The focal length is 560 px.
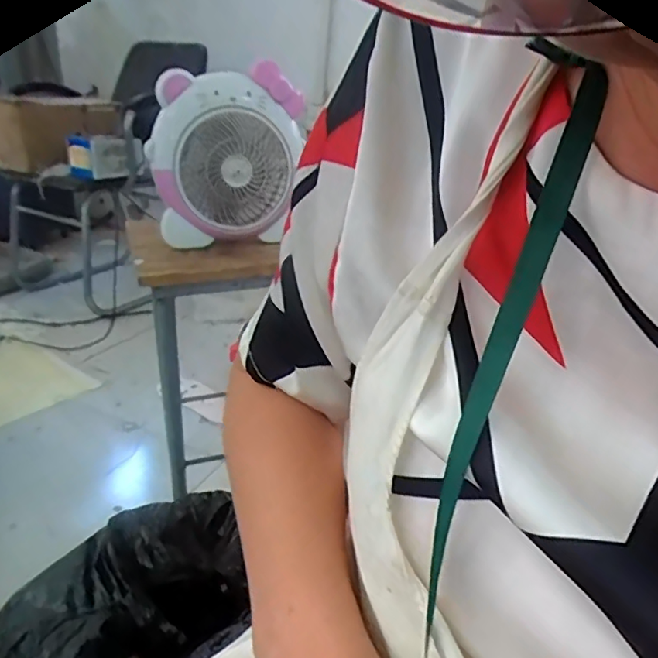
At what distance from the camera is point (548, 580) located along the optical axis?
7.39 inches

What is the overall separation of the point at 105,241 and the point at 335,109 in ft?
7.72

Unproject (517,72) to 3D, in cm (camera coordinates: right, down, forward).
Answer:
(6.7, -9.1, 19.8)

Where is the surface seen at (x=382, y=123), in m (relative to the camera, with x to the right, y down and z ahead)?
(0.023, -0.088, 0.240)

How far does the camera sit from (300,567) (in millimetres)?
277

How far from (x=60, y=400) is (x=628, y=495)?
56.81 inches

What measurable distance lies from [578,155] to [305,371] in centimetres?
20.0

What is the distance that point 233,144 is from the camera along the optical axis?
2.963 feet

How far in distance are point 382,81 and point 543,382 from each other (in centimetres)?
14.2

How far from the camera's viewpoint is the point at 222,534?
0.79m

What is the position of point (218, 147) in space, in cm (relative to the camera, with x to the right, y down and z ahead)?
(-17.8, -29.2, 90.0)

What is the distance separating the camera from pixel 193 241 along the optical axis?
94.7cm

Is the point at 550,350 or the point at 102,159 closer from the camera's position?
the point at 550,350

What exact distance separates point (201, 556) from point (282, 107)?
0.70 metres

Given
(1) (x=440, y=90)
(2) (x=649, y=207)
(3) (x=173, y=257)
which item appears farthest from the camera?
(3) (x=173, y=257)

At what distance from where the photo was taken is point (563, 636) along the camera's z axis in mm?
186

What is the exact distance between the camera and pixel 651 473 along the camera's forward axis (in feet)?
0.59

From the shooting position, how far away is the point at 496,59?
0.20m

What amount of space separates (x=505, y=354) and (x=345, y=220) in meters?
0.10

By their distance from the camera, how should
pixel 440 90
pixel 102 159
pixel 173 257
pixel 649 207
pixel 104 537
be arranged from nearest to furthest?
pixel 649 207 → pixel 440 90 → pixel 104 537 → pixel 173 257 → pixel 102 159

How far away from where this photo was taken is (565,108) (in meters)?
0.19

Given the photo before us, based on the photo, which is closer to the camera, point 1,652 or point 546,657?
point 546,657

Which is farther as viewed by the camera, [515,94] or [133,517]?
[133,517]
